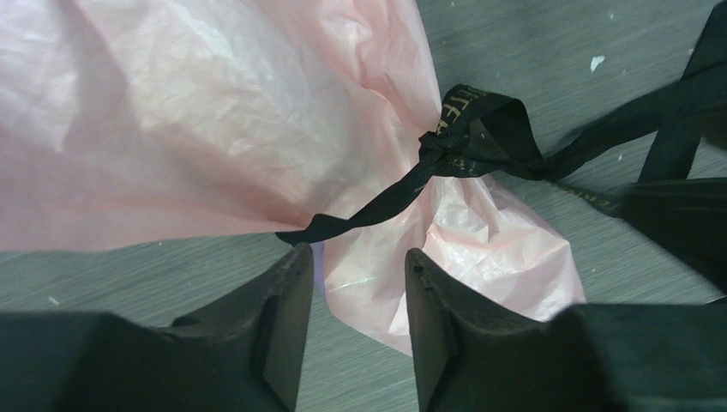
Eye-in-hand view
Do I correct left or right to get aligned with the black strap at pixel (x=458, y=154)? right
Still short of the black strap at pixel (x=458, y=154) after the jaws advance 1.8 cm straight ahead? Yes.
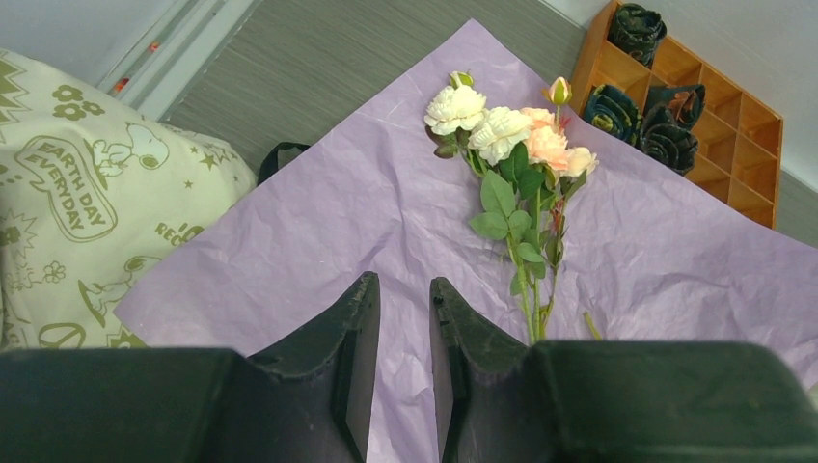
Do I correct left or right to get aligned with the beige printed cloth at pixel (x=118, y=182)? left
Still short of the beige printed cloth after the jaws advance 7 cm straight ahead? Yes.
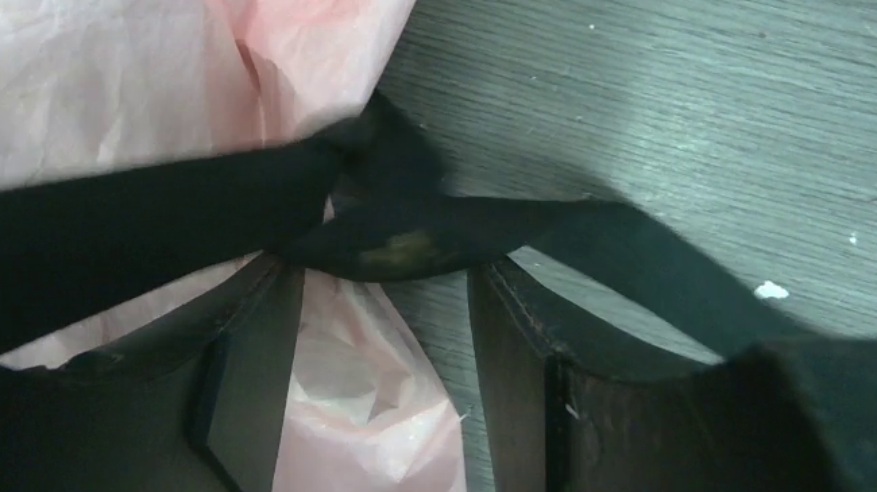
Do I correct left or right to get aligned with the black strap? left
